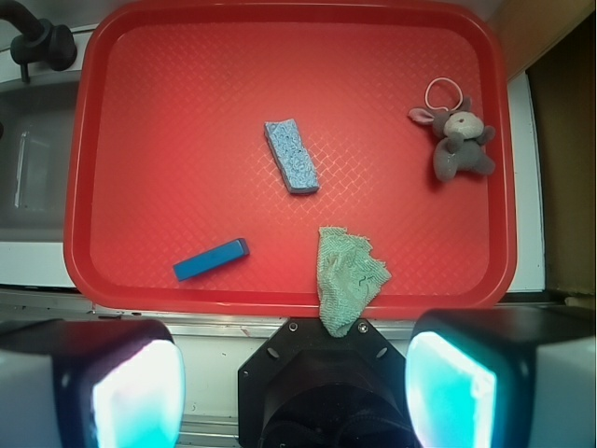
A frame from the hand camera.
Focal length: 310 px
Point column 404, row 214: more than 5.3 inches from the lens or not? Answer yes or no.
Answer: Yes.
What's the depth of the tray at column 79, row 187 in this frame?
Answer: Around 11.1 inches.
